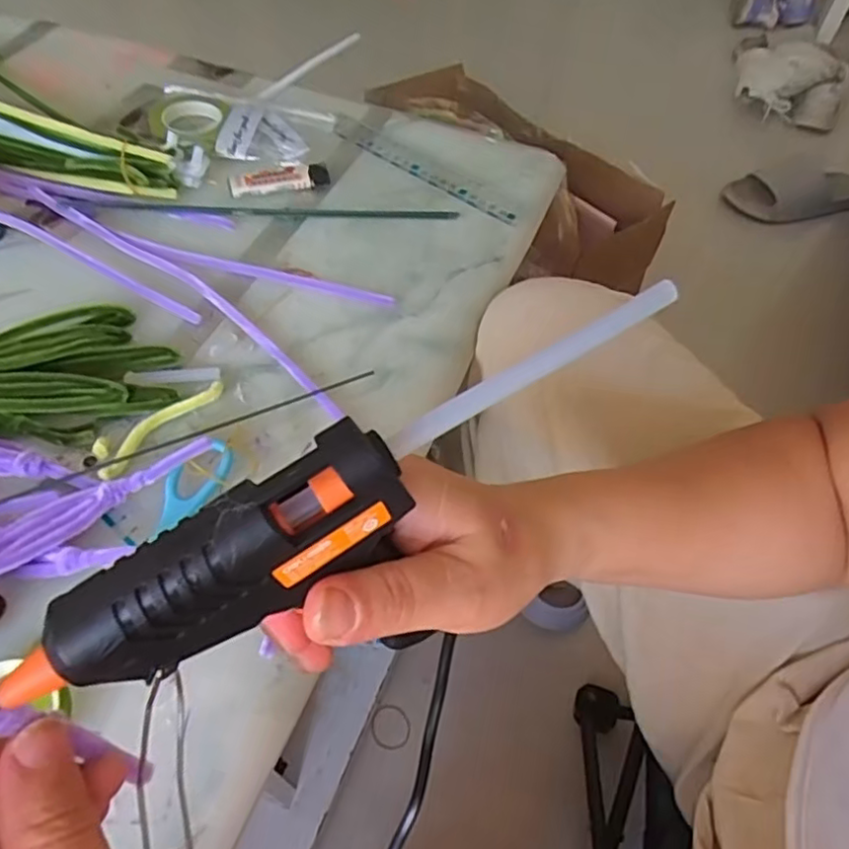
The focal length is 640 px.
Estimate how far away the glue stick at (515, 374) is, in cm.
18.4
